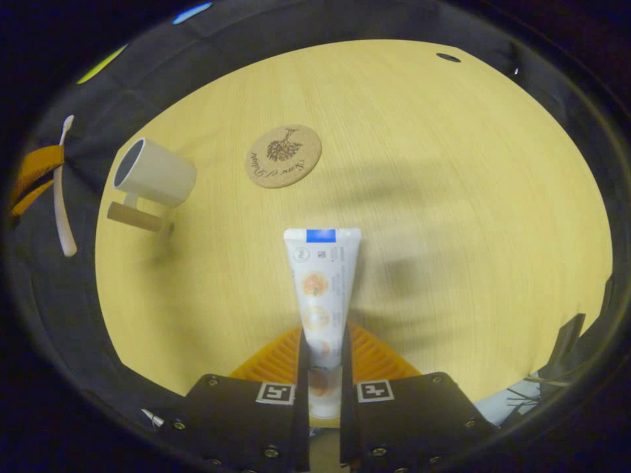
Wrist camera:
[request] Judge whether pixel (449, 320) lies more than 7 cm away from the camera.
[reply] Yes
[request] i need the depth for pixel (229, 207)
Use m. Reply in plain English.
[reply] In camera coordinates, pixel (229, 207) has a depth of 0.230 m.
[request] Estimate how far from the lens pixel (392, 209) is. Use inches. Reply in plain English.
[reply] From the viewpoint of this photo, pixel (392, 209) is 7.1 in away.
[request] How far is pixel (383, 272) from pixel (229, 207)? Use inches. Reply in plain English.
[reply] Straight-line distance, pixel (383, 272) to pixel (229, 207): 7.2 in.
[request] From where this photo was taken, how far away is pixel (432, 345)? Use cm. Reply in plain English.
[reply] In this image, the depth of pixel (432, 345) is roughly 14.4 cm.
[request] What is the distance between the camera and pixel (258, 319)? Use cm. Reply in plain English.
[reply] In camera coordinates, pixel (258, 319) has a depth of 19.4 cm.
